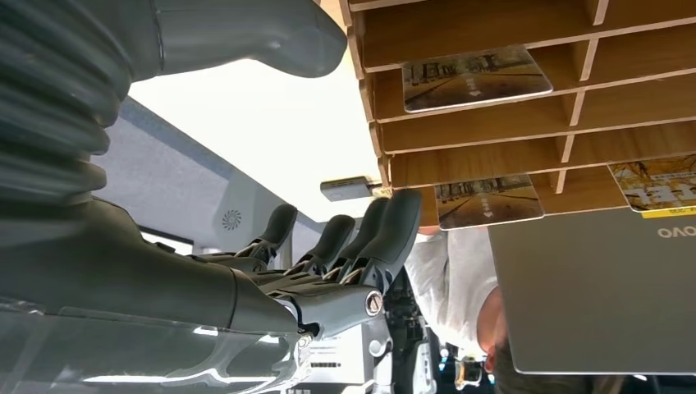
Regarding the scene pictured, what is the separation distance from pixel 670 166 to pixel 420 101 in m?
0.150

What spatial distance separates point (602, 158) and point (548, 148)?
0.089ft

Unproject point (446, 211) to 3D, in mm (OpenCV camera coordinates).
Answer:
(57, 6, 202)

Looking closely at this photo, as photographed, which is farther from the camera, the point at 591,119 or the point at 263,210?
the point at 263,210

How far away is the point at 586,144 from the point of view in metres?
0.198

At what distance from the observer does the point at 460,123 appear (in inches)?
7.63

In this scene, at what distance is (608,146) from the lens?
195mm

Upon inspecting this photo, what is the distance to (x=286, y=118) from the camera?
0.361m

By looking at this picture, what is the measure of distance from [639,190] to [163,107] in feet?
1.195

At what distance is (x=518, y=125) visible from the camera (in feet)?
0.613

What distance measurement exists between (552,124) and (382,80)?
9.2cm

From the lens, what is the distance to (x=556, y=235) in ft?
1.146

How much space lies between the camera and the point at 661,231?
32.9 cm

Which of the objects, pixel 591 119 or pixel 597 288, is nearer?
pixel 591 119

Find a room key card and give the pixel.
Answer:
(476, 78)

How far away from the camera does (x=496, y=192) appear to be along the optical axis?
0.662ft

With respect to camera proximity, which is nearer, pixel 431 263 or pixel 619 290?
pixel 619 290

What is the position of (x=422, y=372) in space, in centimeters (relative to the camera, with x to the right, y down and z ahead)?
(41.1, 93.4, 192.6)
